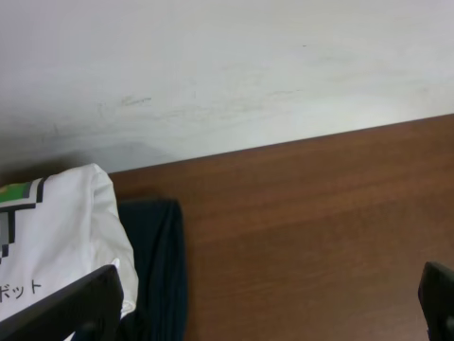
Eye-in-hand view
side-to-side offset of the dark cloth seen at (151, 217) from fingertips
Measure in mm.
175 millimeters left
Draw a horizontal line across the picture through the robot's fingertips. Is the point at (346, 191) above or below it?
Above
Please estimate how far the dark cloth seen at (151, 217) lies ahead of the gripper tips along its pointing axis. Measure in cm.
Around 29.4 centimeters
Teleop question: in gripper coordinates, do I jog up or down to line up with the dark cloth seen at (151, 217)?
Down
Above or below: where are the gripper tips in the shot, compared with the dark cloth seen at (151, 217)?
Below
